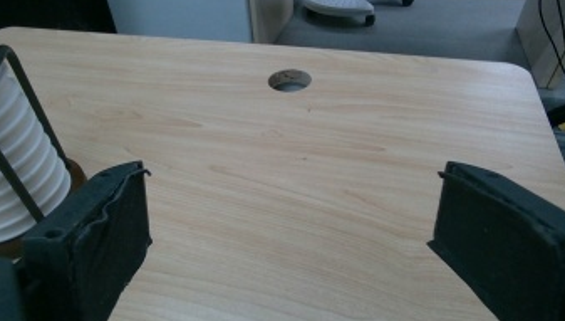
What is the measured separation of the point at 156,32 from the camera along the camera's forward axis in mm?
1655

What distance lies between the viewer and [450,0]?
2.086 m

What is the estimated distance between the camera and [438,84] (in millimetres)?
390

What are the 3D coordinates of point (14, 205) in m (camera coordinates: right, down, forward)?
(-0.181, 0.031, 0.234)

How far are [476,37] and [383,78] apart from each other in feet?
5.302

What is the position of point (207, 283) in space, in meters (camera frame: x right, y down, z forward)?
(-0.049, 0.079, 0.233)

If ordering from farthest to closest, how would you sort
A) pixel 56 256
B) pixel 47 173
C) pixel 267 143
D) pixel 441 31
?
pixel 441 31, pixel 267 143, pixel 47 173, pixel 56 256

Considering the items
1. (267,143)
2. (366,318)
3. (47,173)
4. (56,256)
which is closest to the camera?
(56,256)

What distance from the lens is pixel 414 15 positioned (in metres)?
1.961

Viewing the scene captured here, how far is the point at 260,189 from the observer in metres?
0.292

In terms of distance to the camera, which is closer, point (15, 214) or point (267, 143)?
point (15, 214)

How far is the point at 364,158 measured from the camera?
0.312 metres

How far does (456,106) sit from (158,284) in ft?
1.012

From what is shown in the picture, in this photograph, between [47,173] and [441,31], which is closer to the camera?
[47,173]

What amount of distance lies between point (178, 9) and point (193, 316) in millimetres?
1587

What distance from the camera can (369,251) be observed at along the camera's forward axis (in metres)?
0.246

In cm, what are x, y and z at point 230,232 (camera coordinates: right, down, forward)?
(-3.8, 5.2, 26.1)

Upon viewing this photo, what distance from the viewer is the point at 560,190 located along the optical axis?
27.7cm

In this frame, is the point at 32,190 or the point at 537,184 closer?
the point at 32,190

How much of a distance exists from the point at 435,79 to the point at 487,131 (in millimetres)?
93

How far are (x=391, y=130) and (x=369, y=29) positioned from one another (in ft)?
5.545

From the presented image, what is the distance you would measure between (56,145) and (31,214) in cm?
5.7

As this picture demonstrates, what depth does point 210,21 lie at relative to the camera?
156.0 centimetres
